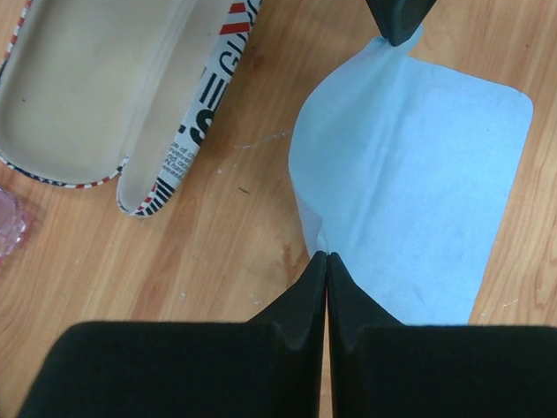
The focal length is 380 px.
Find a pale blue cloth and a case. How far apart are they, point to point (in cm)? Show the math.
Pale blue cloth: pixel (412, 130), depth ≈ 20.5 cm
Case: pixel (116, 71), depth ≈ 20.1 cm
Gap in the image plane ≈ 16.1 cm
Depth gap = 20.5 - 20.1 = 0.4 cm
Distance = √(gap in the image plane² + depth gap²) = √(16.1² + 0.4²) = 16.1 cm
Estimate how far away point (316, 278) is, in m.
0.111
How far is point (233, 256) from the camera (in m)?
0.203
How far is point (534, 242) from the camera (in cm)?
19.9
